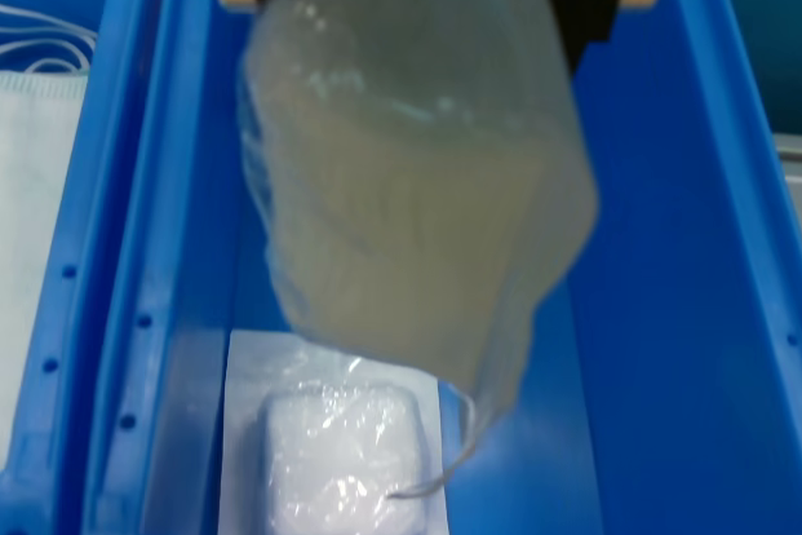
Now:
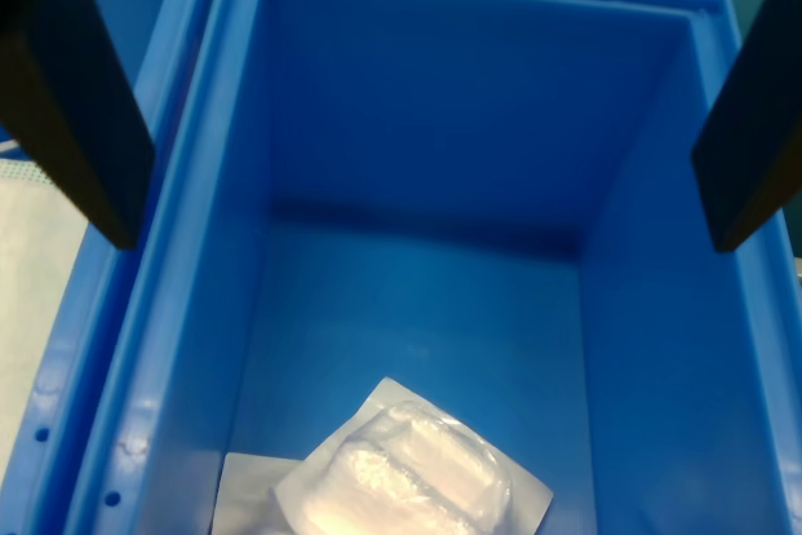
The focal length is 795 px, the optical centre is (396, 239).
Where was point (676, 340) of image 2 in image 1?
[652, 185]
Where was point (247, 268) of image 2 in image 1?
[236, 153]
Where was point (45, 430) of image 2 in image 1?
[72, 269]
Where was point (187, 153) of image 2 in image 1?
[178, 15]
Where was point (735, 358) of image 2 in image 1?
[710, 182]
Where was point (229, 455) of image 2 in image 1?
[233, 333]
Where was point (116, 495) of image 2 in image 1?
[148, 319]
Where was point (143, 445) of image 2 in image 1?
[168, 276]
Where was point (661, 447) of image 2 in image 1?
[643, 286]
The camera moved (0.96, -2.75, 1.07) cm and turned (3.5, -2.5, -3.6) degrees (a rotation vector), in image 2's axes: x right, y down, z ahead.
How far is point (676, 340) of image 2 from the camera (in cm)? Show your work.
Same point in image 1: (652, 185)
Lens distortion: small
Corrected for the turn = (652, 185) rotated by (-3.5, 2.5, 3.6) degrees = (692, 251)
Disparity in y = 251 - 340 = -89 px
Pixels from centre = 251 - 239 = 12 px
Depth = (focal length * move down - pixels from centre * move ahead) / disparity = (795 * (-2.75) - 12 * 1.07) / (-89) = (-2186.25 - 12.84) / (-89) = -2199.09 / (-89) = 24.7 cm
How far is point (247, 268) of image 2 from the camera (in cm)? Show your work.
Same point in image 1: (236, 153)
Lens distortion: small
Corrected for the turn = (236, 153) rotated by (-3.5, 2.5, 3.6) degrees = (277, 194)
Disparity in y = 194 - 268 = -74 px
Pixels from centre = 194 - 239 = -45 px
Depth = (focal length * move down - pixels from centre * move ahead) / disparity = (795 * (-2.75) - (-45) * 1.07) / (-74) = (-2186.25 - (-48.15)) / (-74) = -2138.1 / (-74) = 28.9 cm
